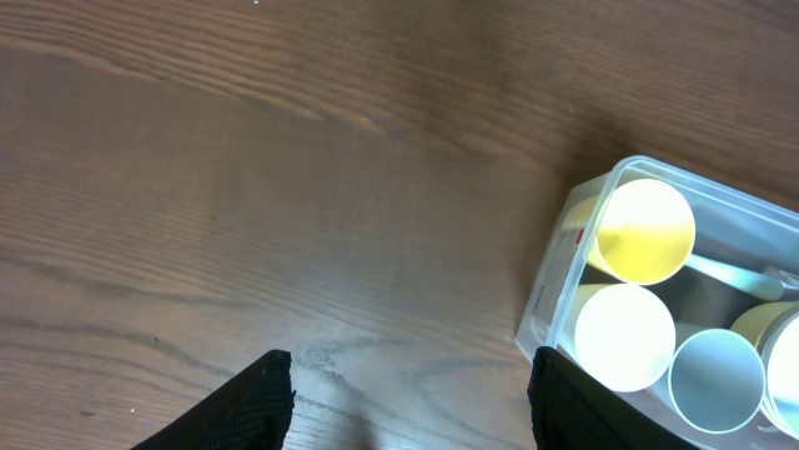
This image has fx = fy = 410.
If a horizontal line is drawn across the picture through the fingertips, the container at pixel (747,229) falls above it.
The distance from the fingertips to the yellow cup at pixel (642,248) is 30.3 centimeters.
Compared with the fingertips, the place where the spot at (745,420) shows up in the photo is lower.
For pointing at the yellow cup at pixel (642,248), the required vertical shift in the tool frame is down.
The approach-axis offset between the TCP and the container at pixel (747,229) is 23.2 centimeters.
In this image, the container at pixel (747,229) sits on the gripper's right.
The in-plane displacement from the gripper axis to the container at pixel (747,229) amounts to 29.0 centimeters right and 7.9 centimeters down.
